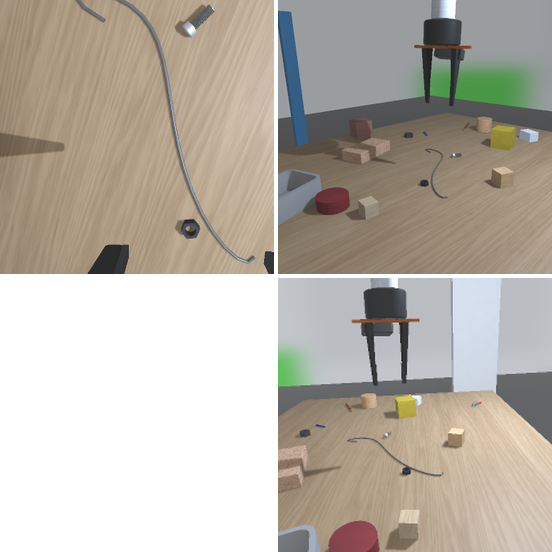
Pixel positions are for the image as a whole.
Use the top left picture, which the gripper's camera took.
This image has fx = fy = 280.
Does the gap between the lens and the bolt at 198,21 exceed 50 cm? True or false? False.
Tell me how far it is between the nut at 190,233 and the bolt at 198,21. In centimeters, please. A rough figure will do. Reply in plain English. The 3D distance between the nut at 190,233 and the bolt at 198,21 comes to 19 cm.
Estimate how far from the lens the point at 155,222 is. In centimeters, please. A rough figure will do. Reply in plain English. The photo places the point at 155,222 at a depth of 28 cm.
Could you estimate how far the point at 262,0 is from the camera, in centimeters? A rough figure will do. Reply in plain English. Seen from the camera, the point at 262,0 lies at a depth of 22 cm.
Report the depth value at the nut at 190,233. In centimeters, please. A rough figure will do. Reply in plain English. The distance from the camera to the nut at 190,233 is 27 cm.
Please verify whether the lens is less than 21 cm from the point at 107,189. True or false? False.
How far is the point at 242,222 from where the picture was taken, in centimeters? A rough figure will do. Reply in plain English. Looking through the camera, the point at 242,222 is about 26 cm away.
